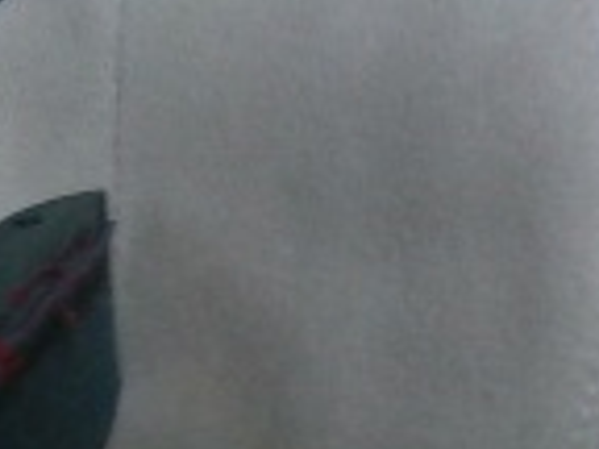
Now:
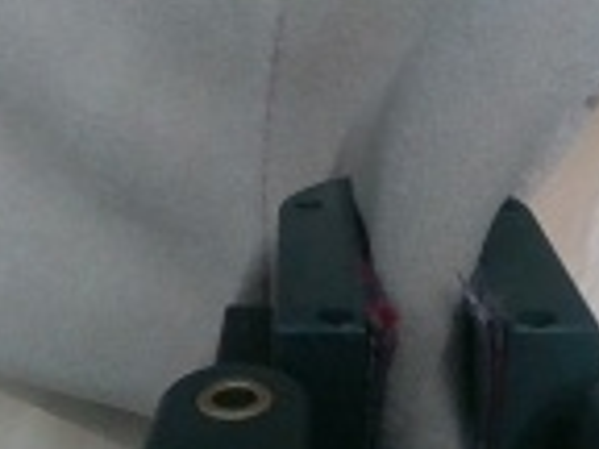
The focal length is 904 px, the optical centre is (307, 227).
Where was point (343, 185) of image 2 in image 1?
moved
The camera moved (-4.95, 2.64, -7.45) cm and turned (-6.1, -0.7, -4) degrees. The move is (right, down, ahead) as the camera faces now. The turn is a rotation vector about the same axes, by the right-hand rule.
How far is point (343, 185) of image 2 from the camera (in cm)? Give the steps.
Match in image 1: it moved, so can't triangulate
Depth ≈ 10.3 cm
